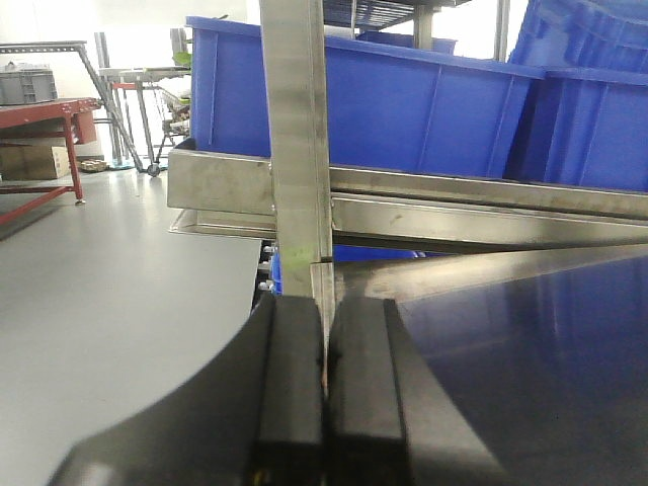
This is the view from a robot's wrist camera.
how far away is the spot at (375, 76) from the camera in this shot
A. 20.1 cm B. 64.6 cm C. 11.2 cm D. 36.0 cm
B
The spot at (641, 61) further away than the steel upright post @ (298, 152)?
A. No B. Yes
B
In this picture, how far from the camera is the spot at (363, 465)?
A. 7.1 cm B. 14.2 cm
A
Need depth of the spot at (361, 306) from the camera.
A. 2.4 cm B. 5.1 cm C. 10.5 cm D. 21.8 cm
C
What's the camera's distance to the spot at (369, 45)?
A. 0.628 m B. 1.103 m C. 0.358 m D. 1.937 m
A
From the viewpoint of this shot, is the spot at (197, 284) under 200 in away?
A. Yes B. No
A
